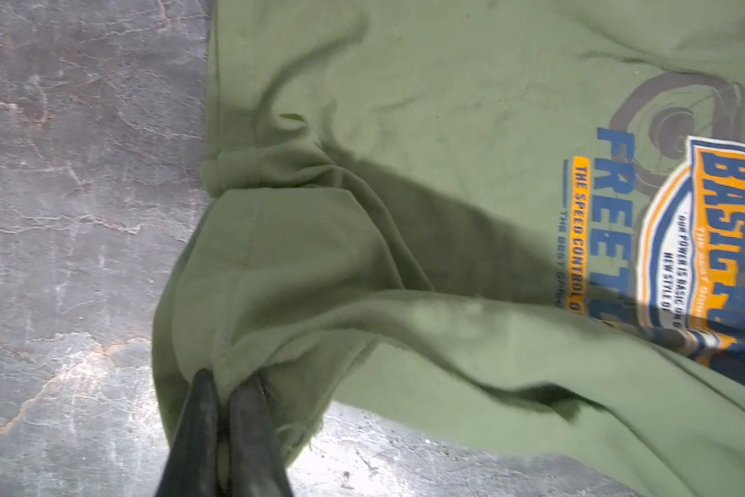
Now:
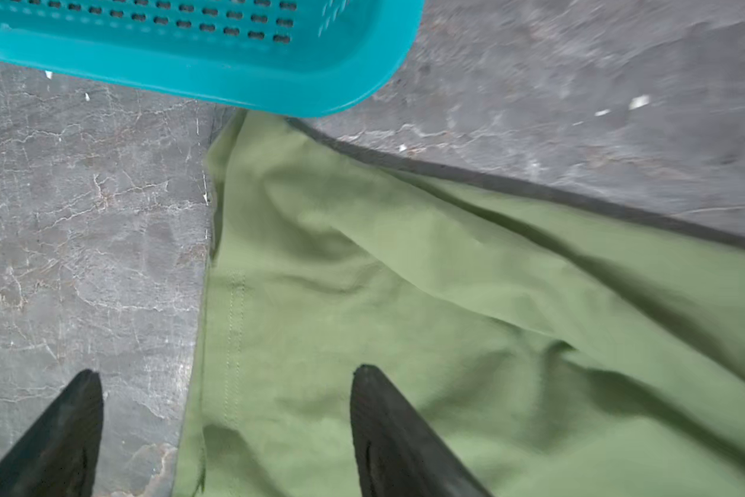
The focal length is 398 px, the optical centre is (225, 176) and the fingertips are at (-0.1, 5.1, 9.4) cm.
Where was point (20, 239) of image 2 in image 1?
[55, 47]
